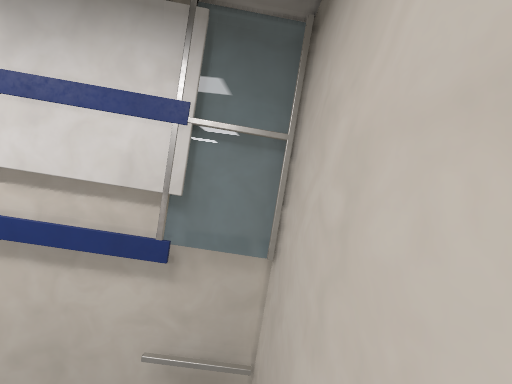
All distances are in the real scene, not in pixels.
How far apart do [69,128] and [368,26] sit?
6.703 ft

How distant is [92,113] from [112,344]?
1.92 m

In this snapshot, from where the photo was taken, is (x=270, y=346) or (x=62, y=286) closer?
(x=270, y=346)

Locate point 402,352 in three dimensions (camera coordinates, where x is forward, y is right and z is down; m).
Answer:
(0.399, 0.258, 0.283)

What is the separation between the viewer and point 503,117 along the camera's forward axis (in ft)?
0.97

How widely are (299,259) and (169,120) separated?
54.80 inches

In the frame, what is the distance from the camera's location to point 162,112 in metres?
1.73

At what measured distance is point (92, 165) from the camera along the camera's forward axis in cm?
174.2

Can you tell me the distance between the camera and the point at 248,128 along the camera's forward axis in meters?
1.76

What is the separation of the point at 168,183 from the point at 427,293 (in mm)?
1711

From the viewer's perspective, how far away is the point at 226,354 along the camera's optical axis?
1984mm

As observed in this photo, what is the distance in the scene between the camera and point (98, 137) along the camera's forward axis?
1.73m

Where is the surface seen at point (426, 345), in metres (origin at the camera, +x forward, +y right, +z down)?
(0.354, 0.267, 0.241)

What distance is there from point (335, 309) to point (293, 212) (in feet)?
2.62

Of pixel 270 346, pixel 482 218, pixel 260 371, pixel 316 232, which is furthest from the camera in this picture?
pixel 260 371

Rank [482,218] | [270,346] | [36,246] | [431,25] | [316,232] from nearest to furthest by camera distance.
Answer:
[482,218], [431,25], [316,232], [270,346], [36,246]

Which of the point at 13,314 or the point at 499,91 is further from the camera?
the point at 13,314

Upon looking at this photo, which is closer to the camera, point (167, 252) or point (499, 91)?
point (499, 91)

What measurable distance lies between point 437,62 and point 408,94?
0.08m

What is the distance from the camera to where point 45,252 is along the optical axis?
6.196 feet

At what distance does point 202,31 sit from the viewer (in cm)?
172.3

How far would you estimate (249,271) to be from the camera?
6.419 ft

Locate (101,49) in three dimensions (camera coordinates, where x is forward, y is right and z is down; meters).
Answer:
(1.704, -1.165, -1.075)
